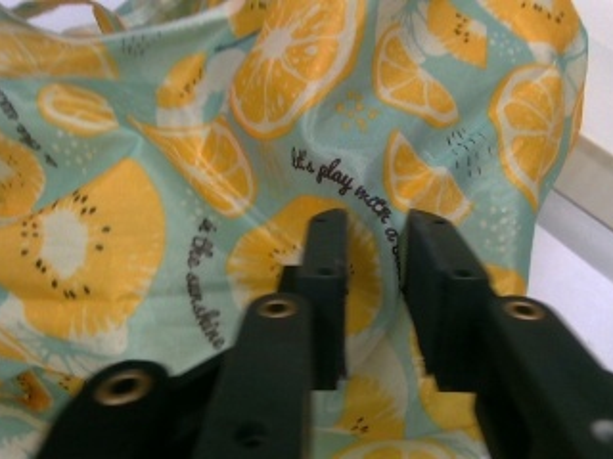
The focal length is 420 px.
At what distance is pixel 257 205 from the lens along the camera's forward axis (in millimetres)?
122

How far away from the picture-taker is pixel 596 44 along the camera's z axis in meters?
0.244

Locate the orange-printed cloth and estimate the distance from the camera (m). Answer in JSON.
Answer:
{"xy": [173, 173], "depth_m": 0.128}

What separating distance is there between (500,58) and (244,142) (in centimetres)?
8.1

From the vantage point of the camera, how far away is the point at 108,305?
0.117 m

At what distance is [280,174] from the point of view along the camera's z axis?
112 millimetres

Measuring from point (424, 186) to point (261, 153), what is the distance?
0.146 ft

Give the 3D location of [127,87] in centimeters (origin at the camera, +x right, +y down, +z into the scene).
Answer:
(-5.7, -4.6, 13.7)

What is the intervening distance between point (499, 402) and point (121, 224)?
0.106 metres

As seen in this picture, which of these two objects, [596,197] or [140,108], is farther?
[596,197]

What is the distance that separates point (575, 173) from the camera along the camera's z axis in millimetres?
175

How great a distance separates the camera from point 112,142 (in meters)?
0.131

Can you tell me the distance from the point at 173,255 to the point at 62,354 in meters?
0.038

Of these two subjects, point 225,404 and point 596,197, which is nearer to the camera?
point 225,404

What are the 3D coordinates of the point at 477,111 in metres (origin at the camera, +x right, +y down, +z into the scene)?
(0.052, -0.036, 0.122)

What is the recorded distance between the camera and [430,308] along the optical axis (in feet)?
0.249

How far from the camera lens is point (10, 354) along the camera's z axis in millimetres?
116

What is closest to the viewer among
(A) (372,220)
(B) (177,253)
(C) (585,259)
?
(A) (372,220)
